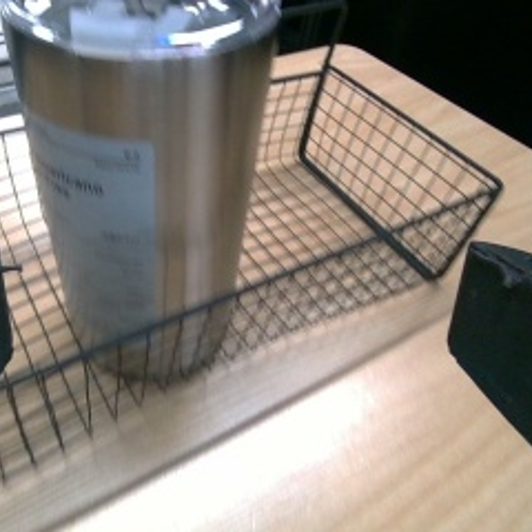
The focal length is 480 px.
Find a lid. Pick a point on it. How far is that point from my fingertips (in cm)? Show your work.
Where the fingertips would meet: at (243, 293), depth ≈ 11.2 cm
Lid: at (145, 36), depth ≈ 12.7 cm
Forward = object depth - fingertip depth = 12.7 - 11.2 = 1.5 cm
Right of the fingertips ≈ -2.5 cm
Down from the fingertips ≈ -6.8 cm
Distance = √(forward² + right² + down²) = √(1.5² + (-2.5)² + (-6.8)²) = 7.4 cm
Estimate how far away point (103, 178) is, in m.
0.156
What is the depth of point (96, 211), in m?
0.167
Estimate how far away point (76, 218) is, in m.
0.174
